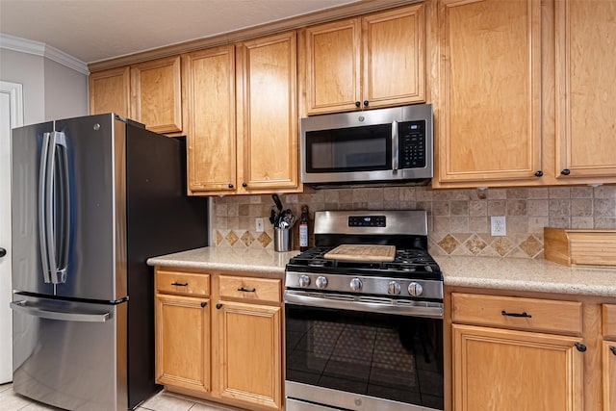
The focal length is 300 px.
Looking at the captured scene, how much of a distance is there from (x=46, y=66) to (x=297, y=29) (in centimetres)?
187

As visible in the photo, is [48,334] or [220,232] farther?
[220,232]

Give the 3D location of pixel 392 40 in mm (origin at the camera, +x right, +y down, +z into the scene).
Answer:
(474, -927, 1665)

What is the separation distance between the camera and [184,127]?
212 cm

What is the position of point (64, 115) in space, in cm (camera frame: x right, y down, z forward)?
(-186, -69, 226)

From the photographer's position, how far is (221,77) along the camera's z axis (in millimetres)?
2018

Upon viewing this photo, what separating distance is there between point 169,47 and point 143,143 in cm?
81

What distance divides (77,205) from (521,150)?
7.84 feet

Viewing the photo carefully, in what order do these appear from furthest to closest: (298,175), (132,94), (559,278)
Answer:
1. (132,94)
2. (298,175)
3. (559,278)

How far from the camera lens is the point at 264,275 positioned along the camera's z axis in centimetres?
161

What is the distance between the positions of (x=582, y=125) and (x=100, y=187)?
2.47 m

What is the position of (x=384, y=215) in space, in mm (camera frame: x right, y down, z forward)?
(498, 63, 1926)

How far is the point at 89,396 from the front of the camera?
1.66m

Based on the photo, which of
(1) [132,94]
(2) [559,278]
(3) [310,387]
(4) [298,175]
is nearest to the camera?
(2) [559,278]

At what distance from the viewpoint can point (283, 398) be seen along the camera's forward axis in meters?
1.58

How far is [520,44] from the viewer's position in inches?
58.1

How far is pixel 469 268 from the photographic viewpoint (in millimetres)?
1499

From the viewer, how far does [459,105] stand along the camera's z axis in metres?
1.57

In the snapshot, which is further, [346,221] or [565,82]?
[346,221]

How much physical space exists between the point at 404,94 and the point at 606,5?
944 mm

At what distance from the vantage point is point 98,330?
5.36 feet

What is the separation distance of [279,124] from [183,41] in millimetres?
953

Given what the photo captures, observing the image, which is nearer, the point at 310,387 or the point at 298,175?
the point at 310,387
